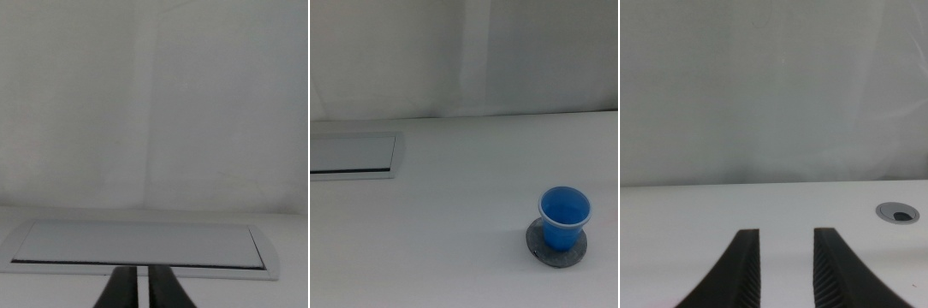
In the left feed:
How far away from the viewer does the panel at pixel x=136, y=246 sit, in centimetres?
Maybe 48.0 cm.

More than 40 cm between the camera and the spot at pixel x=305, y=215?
Yes.

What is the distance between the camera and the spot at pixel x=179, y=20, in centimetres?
47.9 cm from the camera.

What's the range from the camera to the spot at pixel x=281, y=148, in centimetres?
That's 56.2 cm.

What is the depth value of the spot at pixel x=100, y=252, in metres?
I'd say 0.465 m.

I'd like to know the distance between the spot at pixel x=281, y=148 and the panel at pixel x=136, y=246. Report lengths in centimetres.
Straight line: 25.2 cm.

